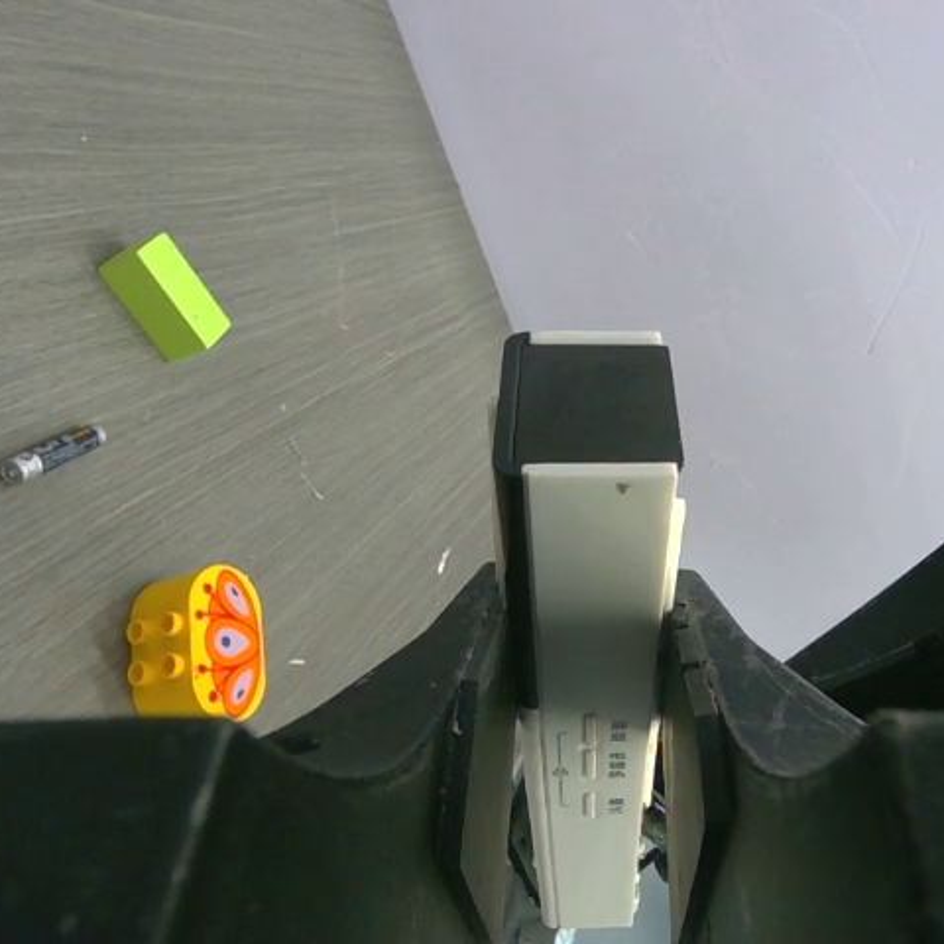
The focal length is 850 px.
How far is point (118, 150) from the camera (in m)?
0.396
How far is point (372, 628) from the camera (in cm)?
48.6
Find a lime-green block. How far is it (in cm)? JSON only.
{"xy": [150, 276], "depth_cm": 36.4}
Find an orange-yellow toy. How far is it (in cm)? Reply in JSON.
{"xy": [197, 614], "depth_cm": 33.0}
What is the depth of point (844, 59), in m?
0.703
